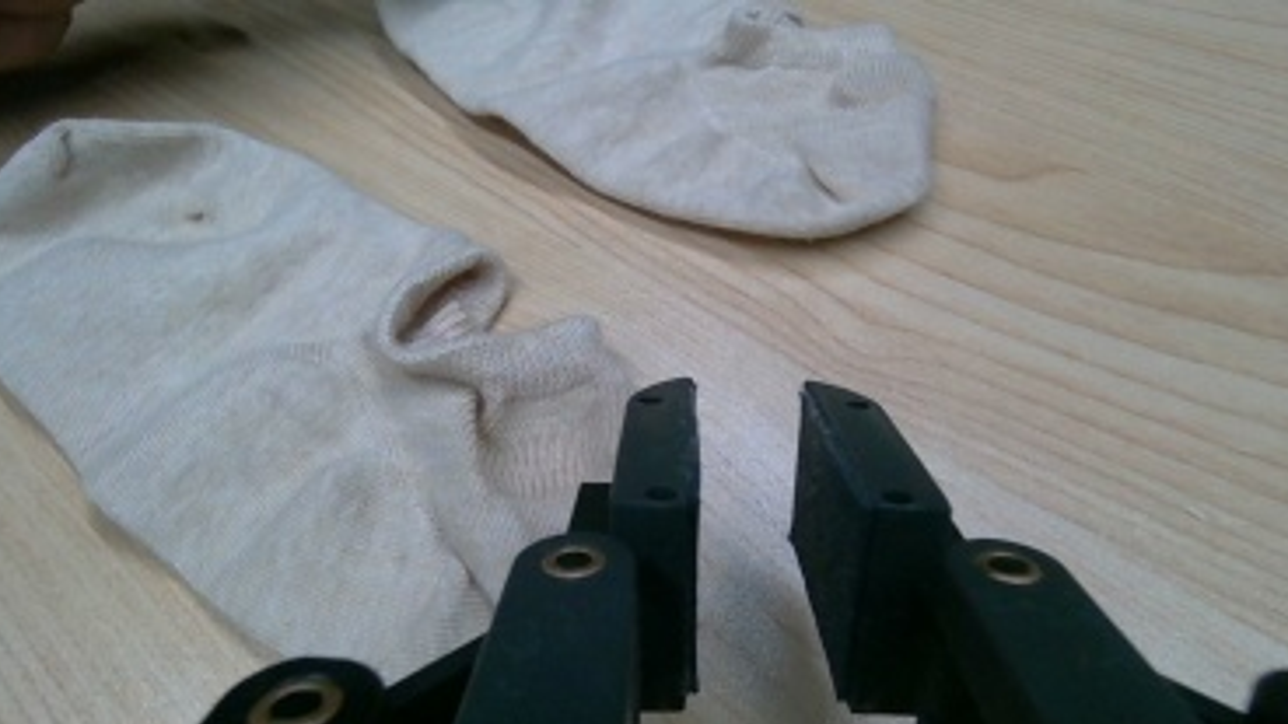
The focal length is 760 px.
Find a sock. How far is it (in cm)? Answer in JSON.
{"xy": [337, 445], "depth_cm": 13.8}
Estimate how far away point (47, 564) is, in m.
0.130
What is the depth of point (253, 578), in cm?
12.4
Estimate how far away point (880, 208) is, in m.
0.162
